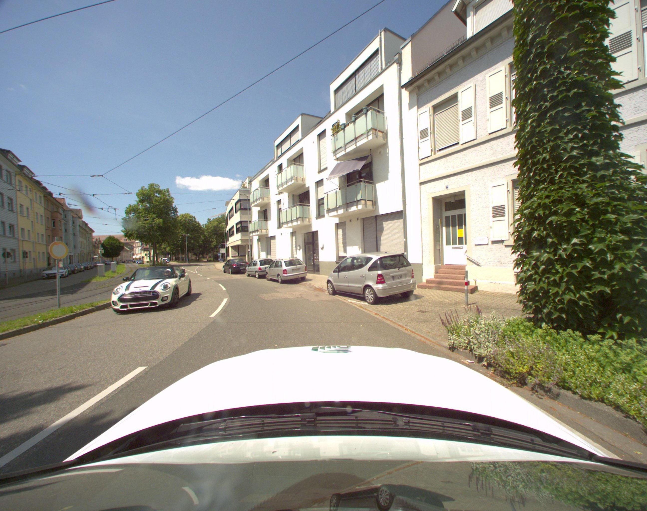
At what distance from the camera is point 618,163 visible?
9.75 feet

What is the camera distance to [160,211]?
51.3 meters

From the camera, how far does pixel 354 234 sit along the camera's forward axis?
13711mm

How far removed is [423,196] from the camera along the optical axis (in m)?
10.1

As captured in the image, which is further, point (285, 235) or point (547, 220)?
point (285, 235)

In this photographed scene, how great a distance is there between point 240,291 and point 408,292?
7.57m

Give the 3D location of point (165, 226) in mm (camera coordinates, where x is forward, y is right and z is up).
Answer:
(50454, -33981, 5752)

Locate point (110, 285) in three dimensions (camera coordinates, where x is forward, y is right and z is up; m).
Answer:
(17.58, -15.82, -2.26)

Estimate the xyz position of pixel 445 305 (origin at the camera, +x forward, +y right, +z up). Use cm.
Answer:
(672, 327, -140)

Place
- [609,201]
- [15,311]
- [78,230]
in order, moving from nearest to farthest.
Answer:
1. [609,201]
2. [15,311]
3. [78,230]

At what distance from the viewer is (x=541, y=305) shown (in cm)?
305

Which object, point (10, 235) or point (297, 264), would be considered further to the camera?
point (10, 235)

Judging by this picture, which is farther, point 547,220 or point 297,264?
point 297,264

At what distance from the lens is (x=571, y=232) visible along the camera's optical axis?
279 centimetres

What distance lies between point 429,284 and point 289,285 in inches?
280

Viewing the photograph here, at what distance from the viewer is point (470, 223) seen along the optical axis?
8.67m

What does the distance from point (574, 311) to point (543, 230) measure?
1.04 meters

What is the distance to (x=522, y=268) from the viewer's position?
3.28m

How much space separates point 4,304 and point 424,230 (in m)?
19.1

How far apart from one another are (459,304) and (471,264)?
2.72 meters

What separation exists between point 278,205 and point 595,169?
21576mm

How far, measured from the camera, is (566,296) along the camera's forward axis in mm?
2922

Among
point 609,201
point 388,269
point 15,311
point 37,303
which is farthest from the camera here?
point 37,303
